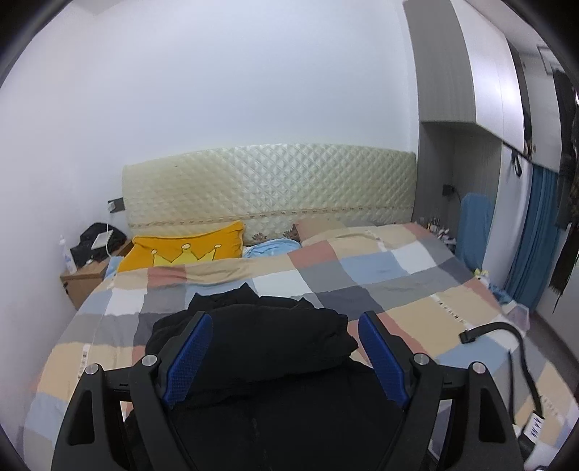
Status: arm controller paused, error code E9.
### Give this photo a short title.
Bedroom seen past gripper fingers

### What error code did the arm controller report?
Error code E9

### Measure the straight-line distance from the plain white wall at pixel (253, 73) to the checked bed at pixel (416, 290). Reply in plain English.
Straight-line distance, the plain white wall at pixel (253, 73) to the checked bed at pixel (416, 290): 132.2 centimetres.

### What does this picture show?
A bedroom with a patchwork-patterned bed, a black garment lying on it, a pale padded headboard, and blue and black gripper fingers in the foreground.

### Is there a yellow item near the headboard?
Yes, a yellow item lies near the headboard.

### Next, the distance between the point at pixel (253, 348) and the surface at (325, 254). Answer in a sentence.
The distance separating the point at pixel (253, 348) and the surface at (325, 254) is roughly 61.4 centimetres.

